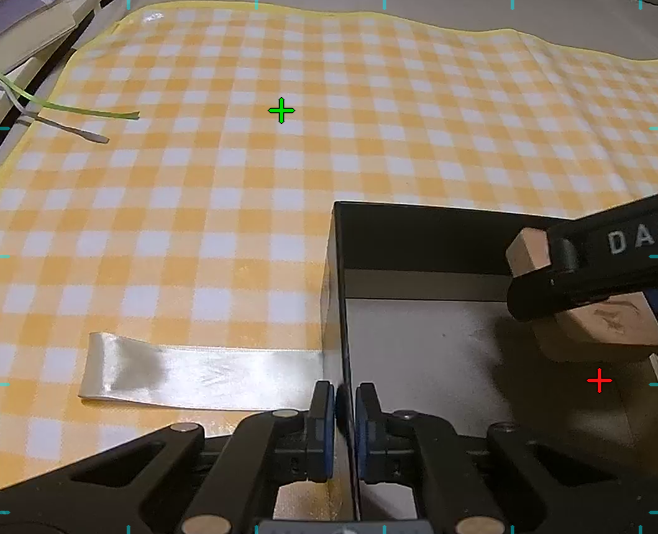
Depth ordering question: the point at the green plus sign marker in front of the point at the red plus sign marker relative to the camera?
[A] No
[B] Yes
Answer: [A] No
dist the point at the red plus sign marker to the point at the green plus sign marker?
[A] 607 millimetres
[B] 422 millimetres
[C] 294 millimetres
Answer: [C] 294 millimetres
